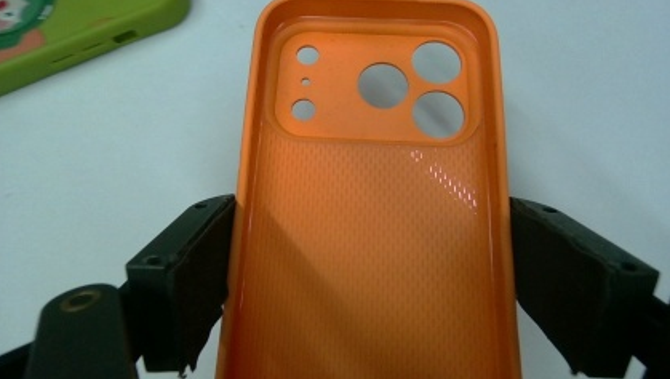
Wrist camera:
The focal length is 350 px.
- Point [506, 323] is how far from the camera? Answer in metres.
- 0.079 metres
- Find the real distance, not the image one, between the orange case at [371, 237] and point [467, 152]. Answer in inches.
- 1.4 inches
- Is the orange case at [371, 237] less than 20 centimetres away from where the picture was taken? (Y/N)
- Y
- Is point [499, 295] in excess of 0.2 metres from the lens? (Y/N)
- N
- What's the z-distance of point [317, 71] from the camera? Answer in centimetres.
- 9.9 centimetres
